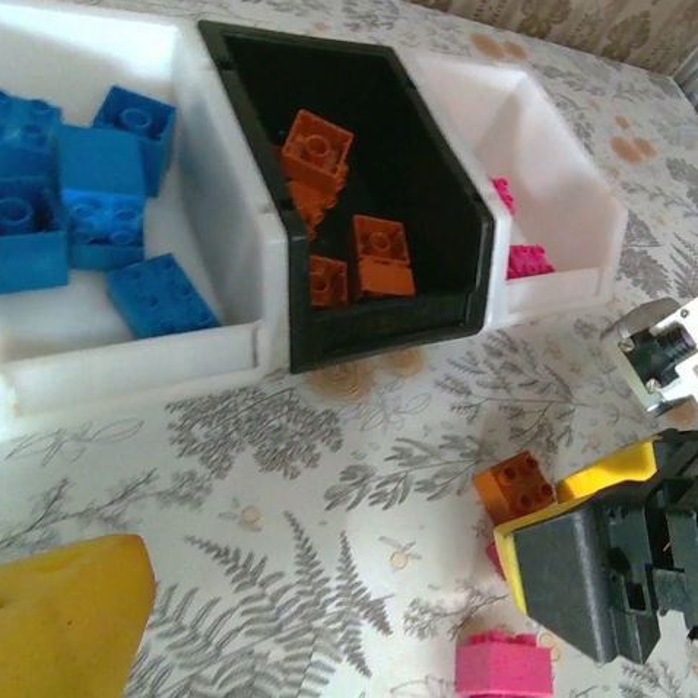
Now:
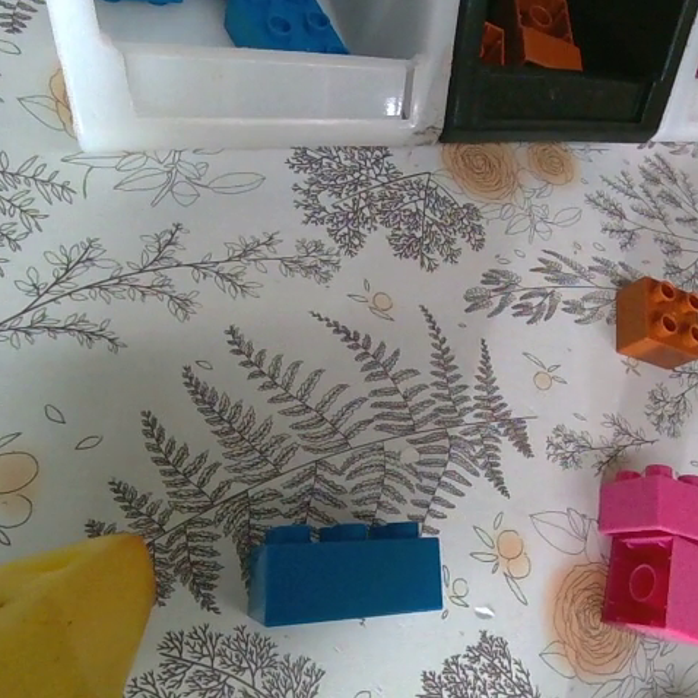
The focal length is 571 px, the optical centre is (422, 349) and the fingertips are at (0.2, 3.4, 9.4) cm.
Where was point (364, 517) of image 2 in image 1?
out of view
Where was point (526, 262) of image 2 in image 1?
[380, 453]
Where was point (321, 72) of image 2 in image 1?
[178, 349]
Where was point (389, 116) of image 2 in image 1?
[241, 368]
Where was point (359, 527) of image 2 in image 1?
out of view
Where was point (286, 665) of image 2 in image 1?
out of view
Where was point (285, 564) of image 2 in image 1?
out of view
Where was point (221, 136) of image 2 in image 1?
[95, 414]
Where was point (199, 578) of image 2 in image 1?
out of view
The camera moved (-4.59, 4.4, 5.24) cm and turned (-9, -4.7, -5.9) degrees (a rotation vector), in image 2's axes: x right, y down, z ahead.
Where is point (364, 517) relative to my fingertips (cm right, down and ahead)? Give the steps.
In image 1: out of view, so can't triangulate
Estimated depth ≈ 18.6 cm
Right of the camera = (x − centre x) × depth / focal length = (364 − 422) × 18.6 / 571 = -1.9 cm
Down from the camera = (y − centre y) × depth / focal length = (517 − 349) × 18.6 / 571 = 5.5 cm
From the fingertips = (right, down, depth) − fingertips = (-1.9, 5.5, 18.6) − (0.2, 3.4, 9.4) = (-2.1, 2.1, 9.2) cm
Is that point where the fingertips would close? no
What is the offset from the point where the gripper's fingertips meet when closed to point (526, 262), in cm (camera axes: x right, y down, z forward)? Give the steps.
In image 1: (380, 453)
Lens distortion: small
With the camera's turn undone = (380, 453) rotated by (9, 4.7, 5.9) degrees = (422, 360)
Disparity in x = 422 − 526 = -104 px
Pixels from centre = 422 − 422 = 0 px
Depth = (focal length × move right − pixels from centre × move ahead) / disparity = (571 × (-4.59) − 0 × 5.24) / (-104) = (-2620.89 − 0) / (-104) = -2620.89 / (-104) = 25.2 cm
Right of the camera = (x − centre x) × depth / focal length = (526 − 422) × 25.2 / 571 = 4.6 cm
Down from the camera = (y − centre y) × depth / focal length = (262 − 349) × 25.2 / 571 = -3.8 cm
From the fingertips = (right, down, depth) − fingertips = (4.6, -3.8, 25.2) − (0.2, 3.4, 9.4) = (4.4, -7.2, 15.8) cm
Is that point where the fingertips would close? no
